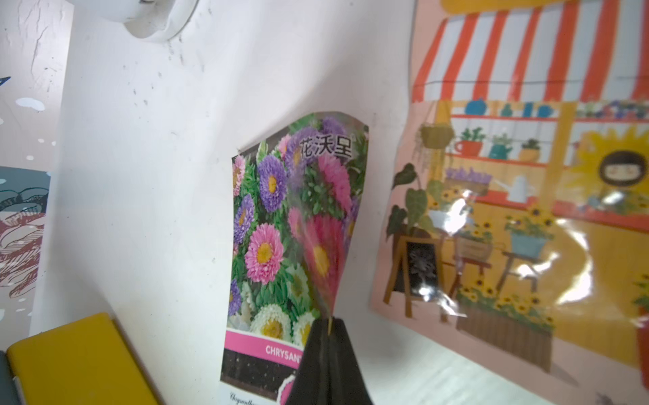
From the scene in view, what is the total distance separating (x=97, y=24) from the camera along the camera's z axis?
0.263m

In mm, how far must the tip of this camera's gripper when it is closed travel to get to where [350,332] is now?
41

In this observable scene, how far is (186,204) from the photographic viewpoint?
0.194m

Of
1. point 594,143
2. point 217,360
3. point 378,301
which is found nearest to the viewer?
point 594,143

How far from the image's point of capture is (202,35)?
17.6cm

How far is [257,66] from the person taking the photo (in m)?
0.150

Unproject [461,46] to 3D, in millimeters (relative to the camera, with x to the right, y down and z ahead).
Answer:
(57, -60, 94)

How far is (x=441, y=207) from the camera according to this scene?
101 mm

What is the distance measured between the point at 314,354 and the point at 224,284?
128 millimetres

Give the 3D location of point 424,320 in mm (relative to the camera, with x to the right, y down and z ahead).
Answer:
(48, 54, 110)

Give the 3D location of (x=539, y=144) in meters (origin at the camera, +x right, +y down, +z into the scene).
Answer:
(0.080, -0.020, 0.084)

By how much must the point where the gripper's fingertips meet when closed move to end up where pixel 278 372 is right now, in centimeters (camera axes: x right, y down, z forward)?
(-2.3, 2.8, 1.6)

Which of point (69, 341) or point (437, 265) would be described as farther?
point (69, 341)

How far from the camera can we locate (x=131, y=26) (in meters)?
0.188

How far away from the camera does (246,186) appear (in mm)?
150

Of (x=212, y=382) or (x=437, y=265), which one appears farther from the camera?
(x=212, y=382)

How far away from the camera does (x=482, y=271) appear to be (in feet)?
0.315

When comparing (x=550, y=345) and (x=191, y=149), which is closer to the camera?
(x=550, y=345)

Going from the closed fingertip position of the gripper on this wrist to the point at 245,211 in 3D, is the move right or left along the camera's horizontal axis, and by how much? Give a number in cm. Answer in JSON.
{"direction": "left", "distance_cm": 5.2}

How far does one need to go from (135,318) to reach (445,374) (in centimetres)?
30.1

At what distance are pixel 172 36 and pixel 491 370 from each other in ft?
0.966

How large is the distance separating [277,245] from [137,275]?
0.213 m

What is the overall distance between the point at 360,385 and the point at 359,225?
72 mm

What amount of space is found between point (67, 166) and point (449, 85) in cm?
48.4

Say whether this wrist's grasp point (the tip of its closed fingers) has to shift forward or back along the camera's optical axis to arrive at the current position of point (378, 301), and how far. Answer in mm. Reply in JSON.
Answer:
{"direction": "forward", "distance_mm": 25}

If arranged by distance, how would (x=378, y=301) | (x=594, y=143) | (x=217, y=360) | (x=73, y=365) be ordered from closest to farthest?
(x=594, y=143)
(x=378, y=301)
(x=217, y=360)
(x=73, y=365)

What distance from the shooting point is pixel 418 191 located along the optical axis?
10.6 centimetres
